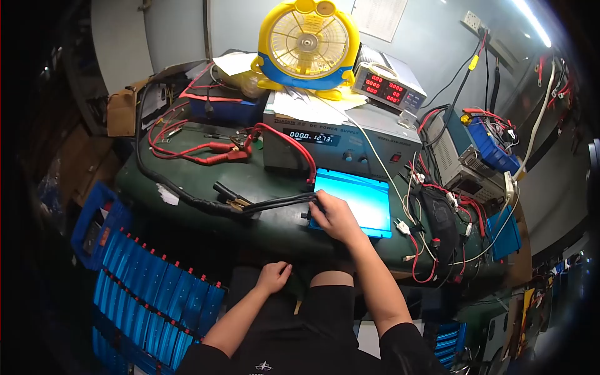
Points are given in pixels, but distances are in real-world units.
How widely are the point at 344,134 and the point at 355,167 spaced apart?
0.447 ft

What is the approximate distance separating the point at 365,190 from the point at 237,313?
1.656 ft

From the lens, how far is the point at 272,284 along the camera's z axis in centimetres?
48.4

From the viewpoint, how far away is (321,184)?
1.770 ft

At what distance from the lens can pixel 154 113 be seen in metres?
0.660

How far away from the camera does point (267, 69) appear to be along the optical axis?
1.346 ft

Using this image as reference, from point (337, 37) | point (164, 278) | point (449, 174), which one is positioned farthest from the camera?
point (449, 174)

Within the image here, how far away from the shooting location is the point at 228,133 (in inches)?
25.15

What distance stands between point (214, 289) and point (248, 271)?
0.180 meters

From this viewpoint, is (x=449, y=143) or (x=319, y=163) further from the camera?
(x=449, y=143)

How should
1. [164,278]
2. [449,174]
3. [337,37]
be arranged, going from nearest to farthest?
[337,37] < [164,278] < [449,174]

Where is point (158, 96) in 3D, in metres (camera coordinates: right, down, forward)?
(-0.740, -0.455, 0.640)

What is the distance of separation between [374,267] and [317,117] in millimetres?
351

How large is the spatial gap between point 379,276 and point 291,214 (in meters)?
0.278

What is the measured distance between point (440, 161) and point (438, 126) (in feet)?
0.648

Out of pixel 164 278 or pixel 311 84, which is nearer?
pixel 311 84

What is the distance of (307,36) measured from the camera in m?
0.333

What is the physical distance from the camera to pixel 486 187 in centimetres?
61.2

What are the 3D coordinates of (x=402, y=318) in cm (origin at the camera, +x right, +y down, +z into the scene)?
(20.1, 27.9, 30.4)

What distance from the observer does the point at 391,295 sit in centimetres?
32.5

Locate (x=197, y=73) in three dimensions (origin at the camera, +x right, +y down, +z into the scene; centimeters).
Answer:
(-58.1, -60.0, 74.1)

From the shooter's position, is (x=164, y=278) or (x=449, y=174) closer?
(x=164, y=278)

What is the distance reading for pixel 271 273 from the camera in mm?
502
